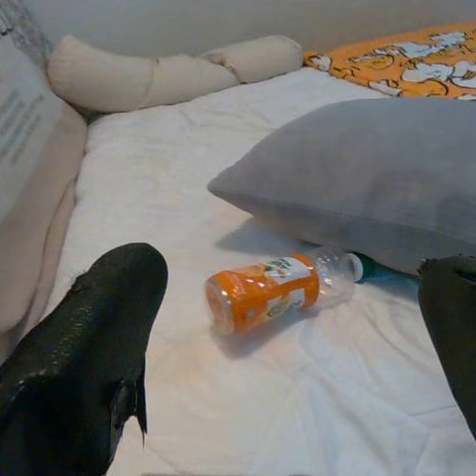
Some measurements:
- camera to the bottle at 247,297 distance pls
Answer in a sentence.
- Along the camera's viewing axis, the bottle at 247,297 is 33.9 centimetres out.
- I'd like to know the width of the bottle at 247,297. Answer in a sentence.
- The breadth of the bottle at 247,297 is about 4.8 centimetres.
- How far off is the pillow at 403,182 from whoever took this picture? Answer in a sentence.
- The pillow at 403,182 lies at roughly 34.9 centimetres from the camera.
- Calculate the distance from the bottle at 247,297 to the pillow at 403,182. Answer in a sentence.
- In the real scene, the bottle at 247,297 and the pillow at 403,182 are separated by 16.6 centimetres, point to point.
